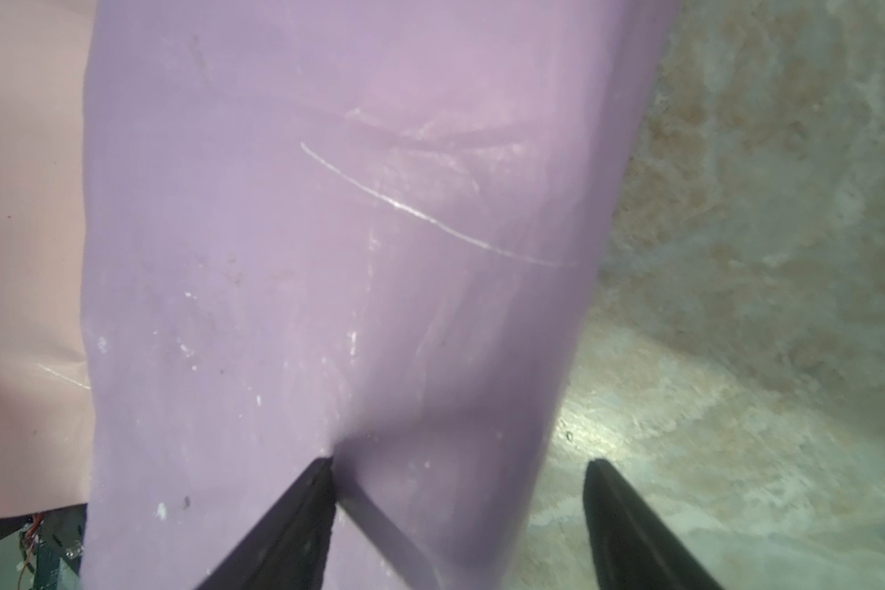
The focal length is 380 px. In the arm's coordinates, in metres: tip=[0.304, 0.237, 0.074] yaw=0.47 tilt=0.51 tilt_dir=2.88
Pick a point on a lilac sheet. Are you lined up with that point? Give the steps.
Lilac sheet: pixel (363, 102)
Going straight down, the gripper lands at: (518, 378)
Error right in the image: about -0.011 m
Error up in the image: about 0.081 m
Image right, in the arm's axes = (cos(yaw), sin(yaw)) = (cos(0.47), sin(0.47)) = (0.892, 0.453)
Image up, in the arm's axes = (-sin(yaw), cos(yaw)) = (-0.453, 0.892)
Move = error right * image right + error up * image up = -0.011 * (0.892, 0.453) + 0.081 * (-0.453, 0.892) = (-0.047, 0.067) m
Goal = tip + move = (0.304, 0.237) + (-0.047, 0.067) = (0.257, 0.304) m
Length of the move = sqrt((-0.047)^2 + 0.067^2) = 0.082 m
Lined up (within 0.02 m)? 0.082 >= 0.02, so no
